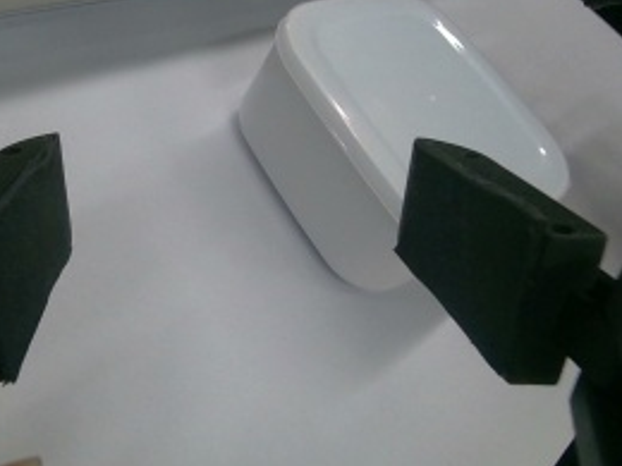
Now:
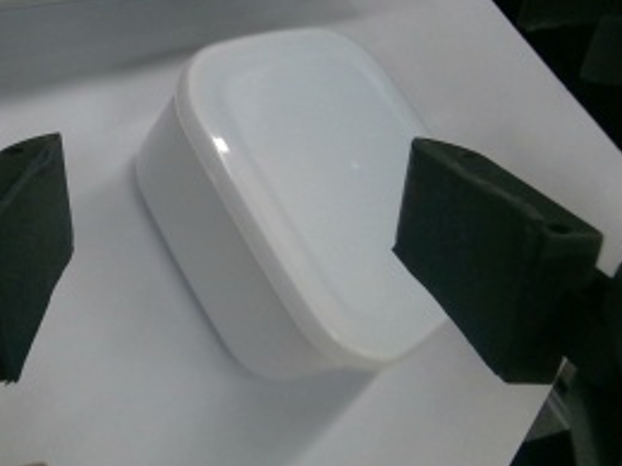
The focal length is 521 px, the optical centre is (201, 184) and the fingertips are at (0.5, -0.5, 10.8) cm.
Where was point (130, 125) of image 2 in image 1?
[231, 86]
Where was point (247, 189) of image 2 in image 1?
[344, 112]
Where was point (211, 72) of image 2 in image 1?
[305, 23]
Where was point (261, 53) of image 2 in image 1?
[346, 9]
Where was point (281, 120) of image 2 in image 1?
[367, 62]
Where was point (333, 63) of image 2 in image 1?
[410, 18]
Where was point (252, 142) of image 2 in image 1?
[346, 77]
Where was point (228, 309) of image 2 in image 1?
[327, 228]
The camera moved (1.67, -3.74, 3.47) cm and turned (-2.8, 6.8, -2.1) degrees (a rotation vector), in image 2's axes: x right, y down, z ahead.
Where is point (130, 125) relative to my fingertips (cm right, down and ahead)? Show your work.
In image 1: (231, 86)
Lens distortion: small
Without the rotation = (231, 86) rotated by (2.8, -6.8, 2.1) degrees = (173, 59)
Parallax in y = 59 - 125 = -66 px
Pixels from centre = 59 - 184 = -125 px
Depth = (focal length × move down - pixels from centre × move ahead) / parallax = (521 × (-3.74) - (-125) × 3.47) / (-66) = (-1948.54 - (-433.75)) / (-66) = -1514.79 / (-66) = 23.0 cm
Right of the camera = (x - centre x) × depth / focal length = (130 - 201) × 23.0 / 521 = -3.1 cm
Down from the camera = (y - centre y) × depth / focal length = (125 - 184) × 23.0 / 521 = -2.6 cm
Offset = (right, down, depth) - fingertips = (-3.1, -2.6, 23.0) - (0.5, -0.5, 10.8) = (-3.6, -2.1, 12.2) cm
Would the fingertips close on that exact spot? no
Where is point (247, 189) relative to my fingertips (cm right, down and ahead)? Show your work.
In image 1: (344, 112)
Lens distortion: small
Without the rotation = (344, 112) rotated by (2.8, -6.8, 2.1) degrees = (283, 92)
Parallax in y = 92 - 189 = -97 px
Pixels from centre = 92 - 184 = -92 px
Depth = (focal length × move down - pixels from centre × move ahead) / parallax = (521 × (-3.74) - (-92) × 3.47) / (-97) = (-1948.54 - (-319.24)) / (-97) = -1629.3 / (-97) = 16.8 cm
Right of the camera = (x - centre x) × depth / focal length = (247 - 201) × 16.8 / 521 = 1.5 cm
Down from the camera = (y - centre y) × depth / focal length = (189 - 184) × 16.8 / 521 = 0.2 cm
Offset = (right, down, depth) - fingertips = (1.5, 0.2, 16.8) - (0.5, -0.5, 10.8) = (1.0, 0.7, 6.0) cm
Would the fingertips close on that exact spot? no
